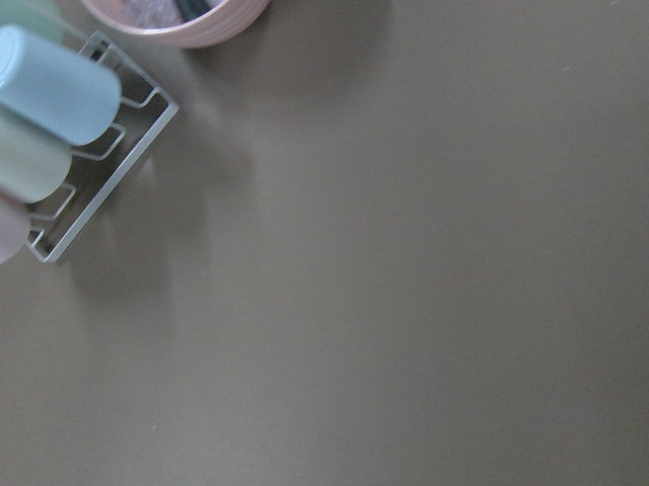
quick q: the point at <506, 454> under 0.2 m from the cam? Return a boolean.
false

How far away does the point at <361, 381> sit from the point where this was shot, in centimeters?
41.7 cm

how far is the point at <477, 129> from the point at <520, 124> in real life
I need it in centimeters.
3.6 cm

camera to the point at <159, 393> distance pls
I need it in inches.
18.0 in

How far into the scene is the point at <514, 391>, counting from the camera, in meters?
0.384 m

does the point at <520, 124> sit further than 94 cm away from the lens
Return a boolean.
false

